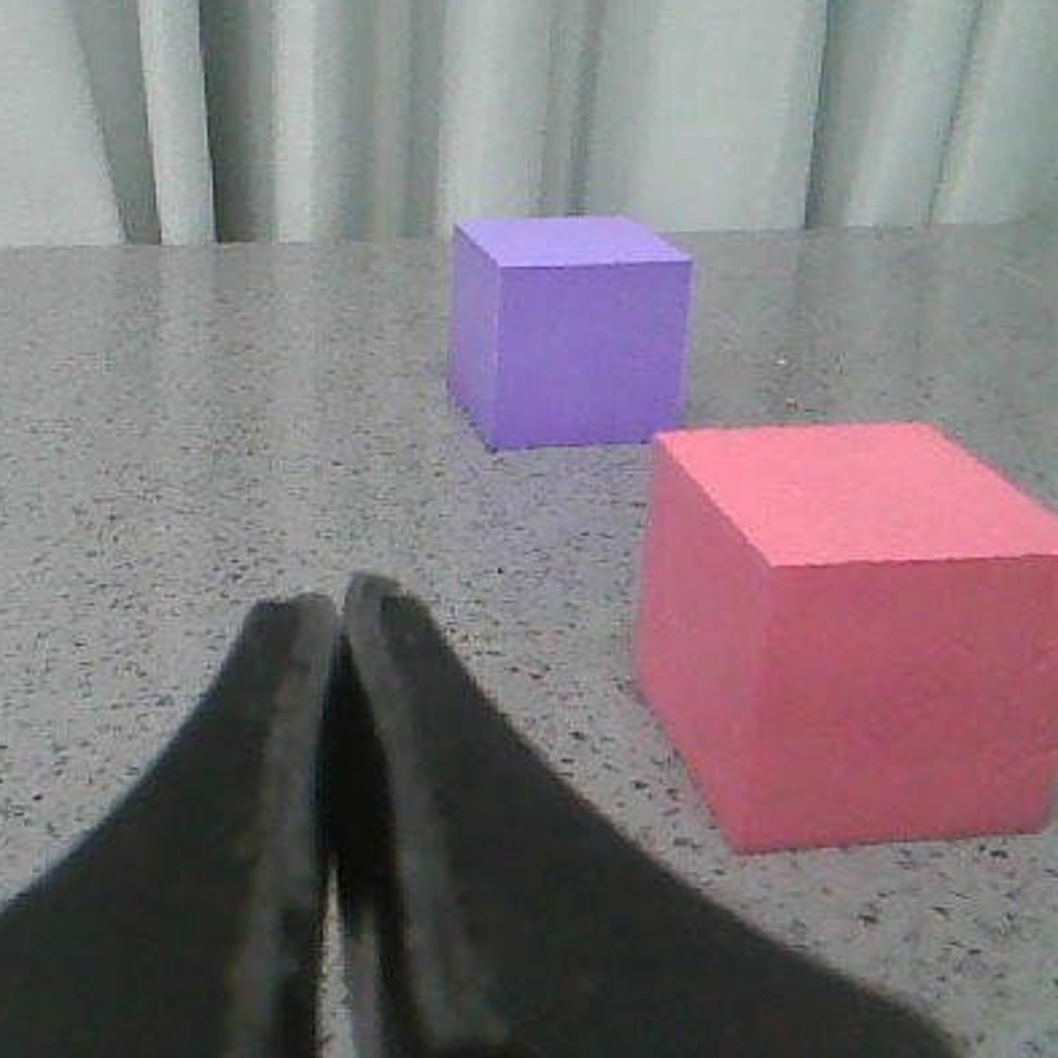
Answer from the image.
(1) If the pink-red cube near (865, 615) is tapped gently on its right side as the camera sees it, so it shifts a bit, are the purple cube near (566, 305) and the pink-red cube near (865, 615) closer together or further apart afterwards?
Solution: Closer together
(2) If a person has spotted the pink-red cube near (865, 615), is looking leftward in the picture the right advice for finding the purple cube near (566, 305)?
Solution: Yes
